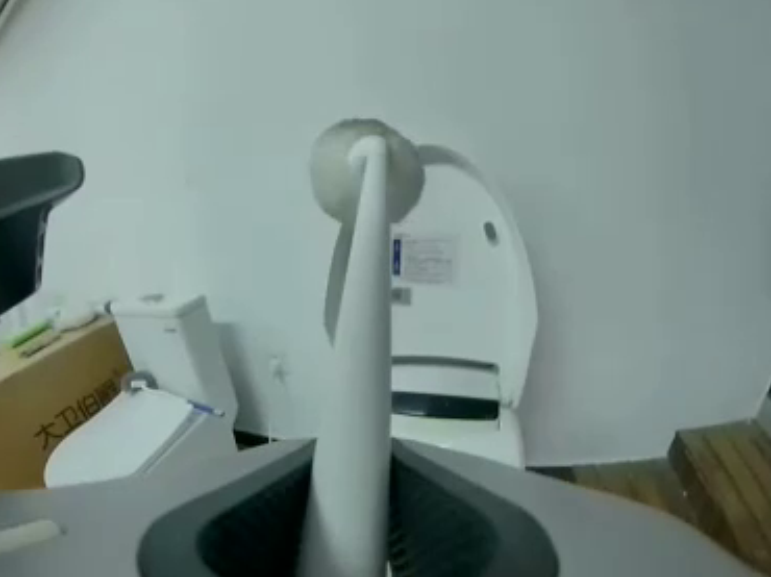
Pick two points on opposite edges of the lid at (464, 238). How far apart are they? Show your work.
True size ≈ 43.8 cm
Endpoints: (464, 159), (464, 367)
Apparent size = 367 - 159 = 208 px
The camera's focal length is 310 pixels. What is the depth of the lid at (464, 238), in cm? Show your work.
Depth = focal length × true size / apparent size = 310 × 43.8 / 208 = 65.3 cm
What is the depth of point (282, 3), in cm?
61.4
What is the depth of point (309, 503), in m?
0.09
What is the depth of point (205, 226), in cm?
87.5
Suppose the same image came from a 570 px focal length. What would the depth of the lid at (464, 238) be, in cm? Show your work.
Depth = focal length × true size / apparent size = 570 × 43.8 / 208 = 120.0 cm
